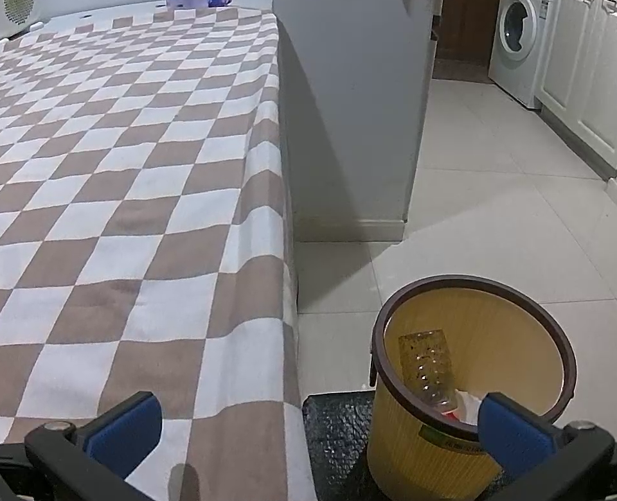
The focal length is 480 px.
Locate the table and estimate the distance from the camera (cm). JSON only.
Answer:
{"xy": [32, 215], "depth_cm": 27.9}

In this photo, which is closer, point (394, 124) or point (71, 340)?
point (71, 340)

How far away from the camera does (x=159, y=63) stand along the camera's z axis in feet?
1.76

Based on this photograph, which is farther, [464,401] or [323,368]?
[323,368]

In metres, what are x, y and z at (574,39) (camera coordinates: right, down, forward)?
(1.322, -1.090, 1.982)

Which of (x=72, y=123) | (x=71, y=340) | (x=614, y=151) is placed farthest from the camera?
(x=614, y=151)

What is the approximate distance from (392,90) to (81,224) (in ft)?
3.56

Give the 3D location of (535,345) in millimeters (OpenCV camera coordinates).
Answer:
(294, 119, 566)

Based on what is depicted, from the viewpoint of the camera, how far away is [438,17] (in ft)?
3.63

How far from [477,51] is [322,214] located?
241.6 cm

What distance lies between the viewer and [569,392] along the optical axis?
0.46 meters

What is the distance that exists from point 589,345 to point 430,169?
3.217 ft

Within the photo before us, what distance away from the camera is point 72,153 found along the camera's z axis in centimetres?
34.9

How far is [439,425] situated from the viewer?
0.43 metres

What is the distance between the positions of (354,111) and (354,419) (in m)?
0.82

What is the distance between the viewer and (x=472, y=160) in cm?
198.6

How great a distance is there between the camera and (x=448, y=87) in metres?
2.77

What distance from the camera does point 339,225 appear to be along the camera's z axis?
1464 mm
